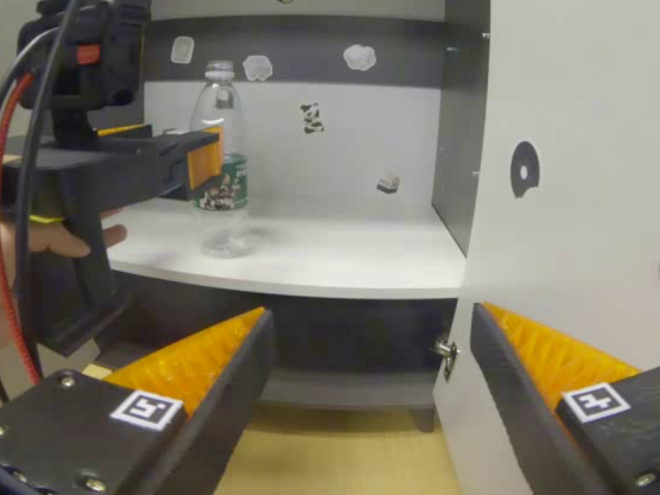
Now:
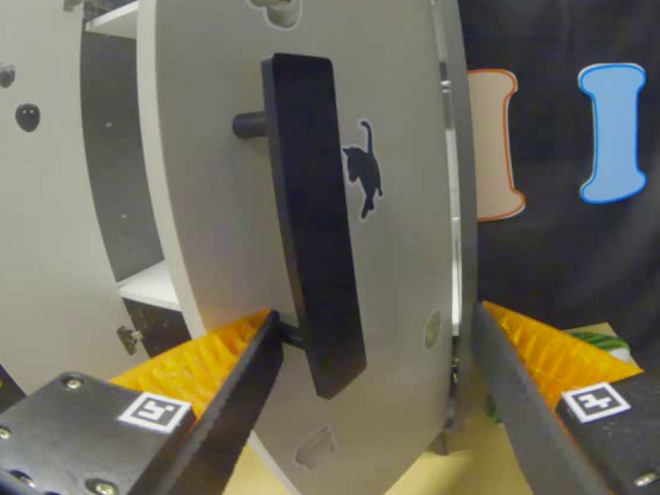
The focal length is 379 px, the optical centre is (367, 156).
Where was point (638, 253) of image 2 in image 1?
hidden
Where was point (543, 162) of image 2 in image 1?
hidden
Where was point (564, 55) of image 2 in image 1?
hidden
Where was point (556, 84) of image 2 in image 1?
hidden
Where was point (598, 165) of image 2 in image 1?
hidden
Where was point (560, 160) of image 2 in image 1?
hidden
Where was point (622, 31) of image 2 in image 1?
hidden
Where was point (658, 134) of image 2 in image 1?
hidden
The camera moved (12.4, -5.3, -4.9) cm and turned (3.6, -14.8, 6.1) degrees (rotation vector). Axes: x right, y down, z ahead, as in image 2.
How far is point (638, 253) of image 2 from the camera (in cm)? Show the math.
Same point in image 1: hidden, so can't triangulate
Depth ≈ 58.6 cm
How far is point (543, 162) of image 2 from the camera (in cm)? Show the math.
Same point in image 1: hidden, so can't triangulate
Depth ≈ 63.1 cm
